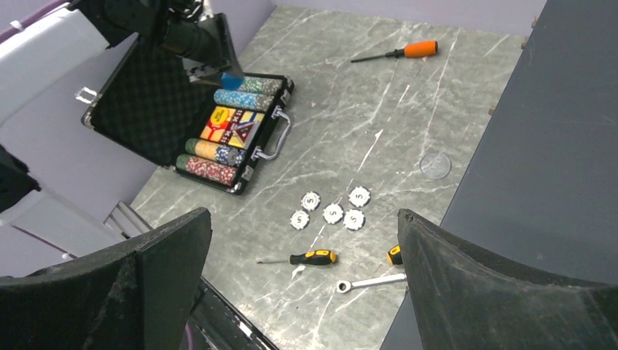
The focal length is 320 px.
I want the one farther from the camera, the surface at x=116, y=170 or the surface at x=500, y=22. the surface at x=116, y=170
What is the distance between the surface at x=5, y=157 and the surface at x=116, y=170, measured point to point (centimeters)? 43.0 centimetres
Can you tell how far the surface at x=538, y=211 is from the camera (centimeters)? 18.7 centimetres
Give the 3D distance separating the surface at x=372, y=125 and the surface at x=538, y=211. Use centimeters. 45.9 centimetres
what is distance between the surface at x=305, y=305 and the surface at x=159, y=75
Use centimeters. 56.9 centimetres
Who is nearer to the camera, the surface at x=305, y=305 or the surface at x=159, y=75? the surface at x=305, y=305
